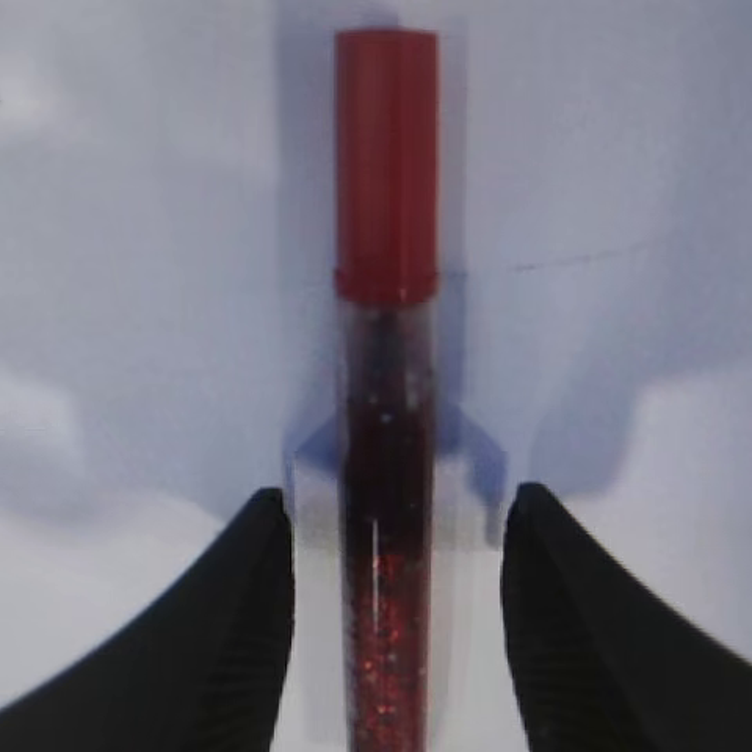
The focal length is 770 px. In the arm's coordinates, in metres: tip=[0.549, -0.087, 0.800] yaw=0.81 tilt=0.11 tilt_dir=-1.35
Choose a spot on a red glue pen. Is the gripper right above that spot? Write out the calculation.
Red glue pen: pixel (386, 66)
Going straight down, the gripper lands at: (394, 508)
Error right in the image ≈ -0.002 m
Error up in the image ≈ 0.066 m
Image right, in the arm's axes = (cos(yaw), sin(yaw)) = (cos(0.81), sin(0.81)) = (0.689, 0.724)
Image up, in the arm's axes = (-sin(yaw), cos(yaw)) = (-0.724, 0.689)
Move = error right · image right + error up · image up = -0.002 · (0.689, 0.724) + 0.066 · (-0.724, 0.689) = (-0.049, 0.044) m
New position = tip + move = (0.549, -0.087) + (-0.049, 0.044) = (0.500, -0.043) m
Distance to move = √((-0.049)² + 0.044²) = 0.066 m
Lined up (within 0.02 m)? 0.066 ≥ 0.02, so no
